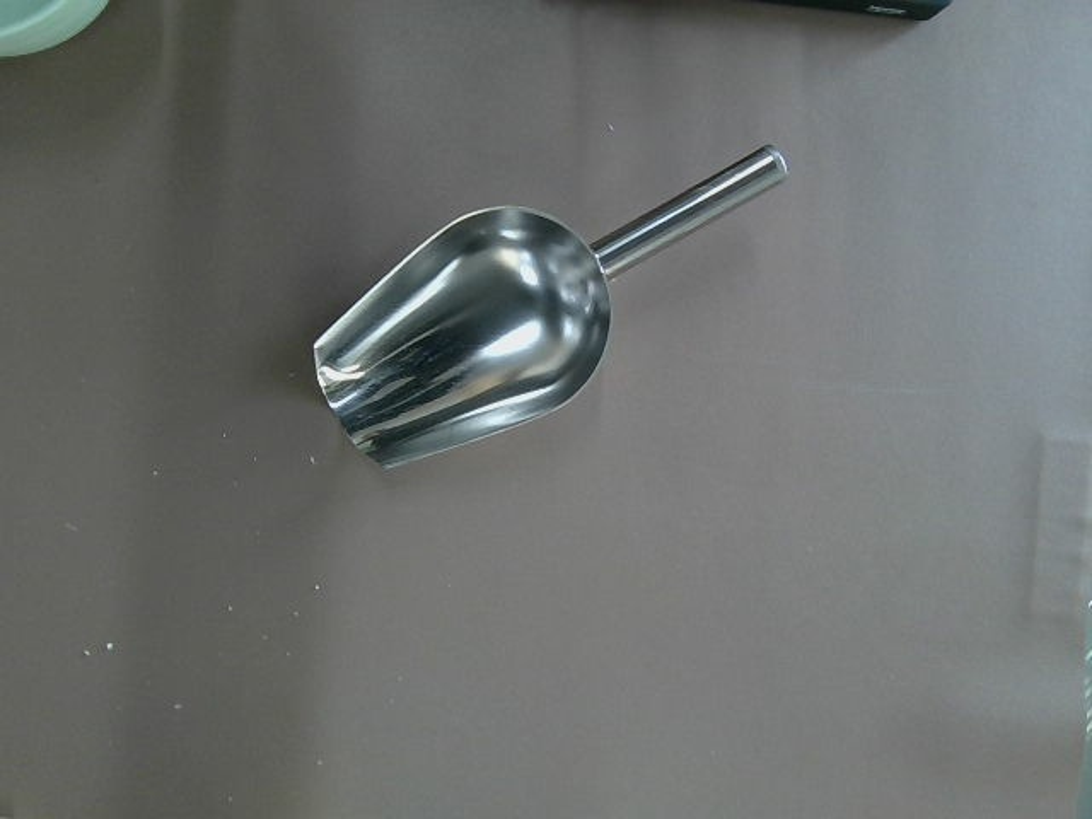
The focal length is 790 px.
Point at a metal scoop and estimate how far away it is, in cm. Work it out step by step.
Location: (483, 331)
Edges: (490, 208), (605, 343)
Size in the image = sqrt((605 - 490)^2 + (343 - 208)^2) = 177 px
Actual size ≈ 8.0 cm
Distance = focal length * actual size / size in the image = 790 * 8.0 / 177 = 35.7 cm
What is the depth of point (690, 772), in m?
0.406
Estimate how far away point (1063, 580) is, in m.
0.424
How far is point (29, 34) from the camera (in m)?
0.329
